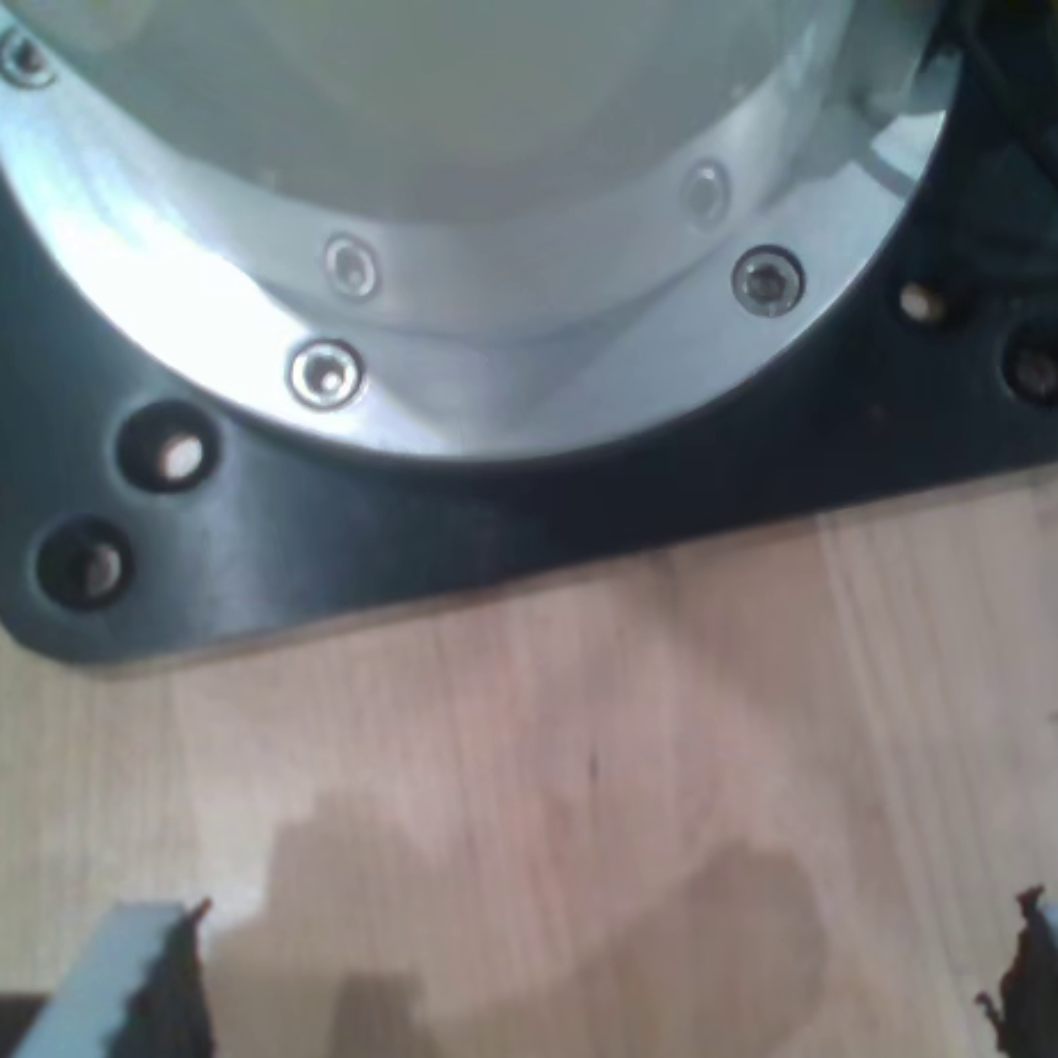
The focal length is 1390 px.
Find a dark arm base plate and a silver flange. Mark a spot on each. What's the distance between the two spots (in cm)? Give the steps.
Dark arm base plate: at (594, 493), depth ≈ 17.3 cm
Silver flange: at (482, 346), depth ≈ 16.4 cm
Difference across the image ≈ 2.1 cm
Depth difference = 17.3 - 16.4 = 0.9 cm
Distance = √(difference across the image² + depth difference²) = √(2.1² + 0.9²) = 2.3 cm
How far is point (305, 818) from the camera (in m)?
0.174
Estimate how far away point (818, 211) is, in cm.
16.7
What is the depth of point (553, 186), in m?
0.137
